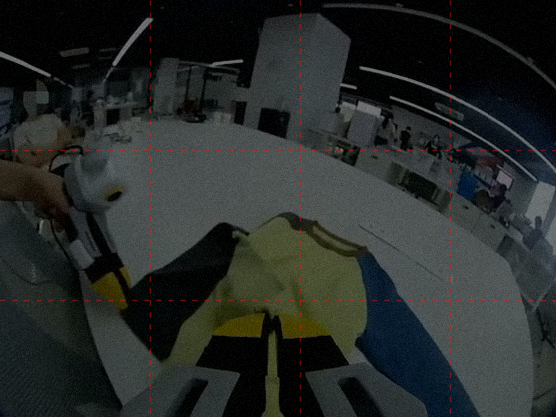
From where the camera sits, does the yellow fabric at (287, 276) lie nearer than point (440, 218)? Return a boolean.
true
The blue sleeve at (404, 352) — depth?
about 210 millimeters
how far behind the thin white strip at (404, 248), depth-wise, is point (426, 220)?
about 214 millimeters
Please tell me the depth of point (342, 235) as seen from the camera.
about 464 millimeters
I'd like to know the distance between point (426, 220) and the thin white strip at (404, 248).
about 336 millimeters
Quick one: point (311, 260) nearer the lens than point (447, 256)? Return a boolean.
true
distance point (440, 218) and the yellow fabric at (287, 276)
about 838 millimeters
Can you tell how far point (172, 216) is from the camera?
about 390 millimeters
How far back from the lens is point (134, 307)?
about 200 millimeters
